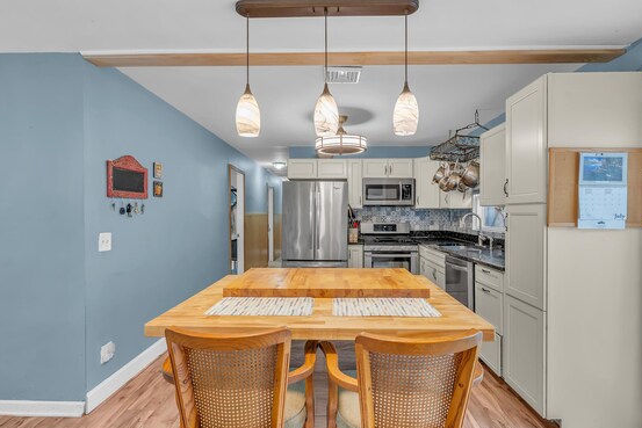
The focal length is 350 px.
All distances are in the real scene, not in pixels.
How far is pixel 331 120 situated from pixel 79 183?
1743mm

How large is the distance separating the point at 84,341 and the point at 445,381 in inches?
90.3

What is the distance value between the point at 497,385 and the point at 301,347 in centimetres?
174

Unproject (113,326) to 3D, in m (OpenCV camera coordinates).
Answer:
(-1.51, 0.82, 2.54)

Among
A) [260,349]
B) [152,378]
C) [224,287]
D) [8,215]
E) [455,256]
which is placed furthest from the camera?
[455,256]

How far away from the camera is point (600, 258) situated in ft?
6.56

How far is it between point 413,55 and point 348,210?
300cm

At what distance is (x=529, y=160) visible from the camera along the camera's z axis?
221cm

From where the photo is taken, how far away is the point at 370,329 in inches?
51.0

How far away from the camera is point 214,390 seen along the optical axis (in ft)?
3.68

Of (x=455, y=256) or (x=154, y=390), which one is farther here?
(x=455, y=256)

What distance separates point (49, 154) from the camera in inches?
90.2

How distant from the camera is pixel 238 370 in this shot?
3.59 feet

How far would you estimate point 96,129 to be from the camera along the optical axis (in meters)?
2.40

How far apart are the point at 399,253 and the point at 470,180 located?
145cm

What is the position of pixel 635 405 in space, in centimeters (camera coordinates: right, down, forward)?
(181, 110, 197)

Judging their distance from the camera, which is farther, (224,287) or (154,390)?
(154,390)

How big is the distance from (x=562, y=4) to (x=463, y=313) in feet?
5.36

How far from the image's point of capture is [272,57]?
2306 millimetres

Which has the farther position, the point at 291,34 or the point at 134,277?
the point at 134,277

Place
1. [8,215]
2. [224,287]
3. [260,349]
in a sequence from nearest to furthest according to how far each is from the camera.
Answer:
[260,349]
[224,287]
[8,215]

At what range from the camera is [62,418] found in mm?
2247

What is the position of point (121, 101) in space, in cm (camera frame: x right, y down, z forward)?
(-150, -85, 266)
